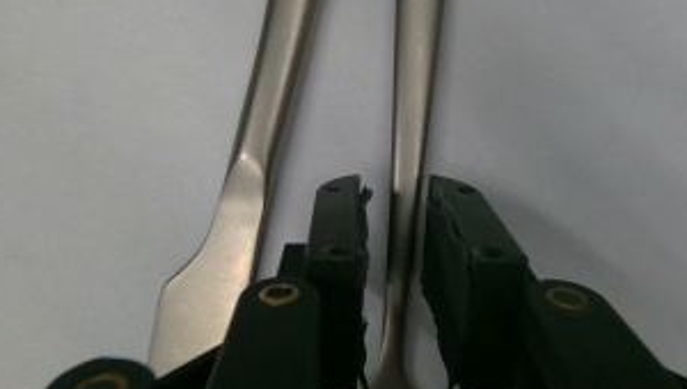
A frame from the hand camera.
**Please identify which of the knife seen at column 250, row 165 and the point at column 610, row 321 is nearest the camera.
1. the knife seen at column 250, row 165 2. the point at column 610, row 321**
2

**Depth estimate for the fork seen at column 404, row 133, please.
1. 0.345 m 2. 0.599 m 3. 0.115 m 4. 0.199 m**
3

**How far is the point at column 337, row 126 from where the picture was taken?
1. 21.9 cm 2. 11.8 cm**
2

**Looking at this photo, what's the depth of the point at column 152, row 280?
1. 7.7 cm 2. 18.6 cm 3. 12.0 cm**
3

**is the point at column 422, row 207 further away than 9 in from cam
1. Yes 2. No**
2

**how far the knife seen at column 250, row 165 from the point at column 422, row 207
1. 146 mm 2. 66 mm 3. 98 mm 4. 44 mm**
4

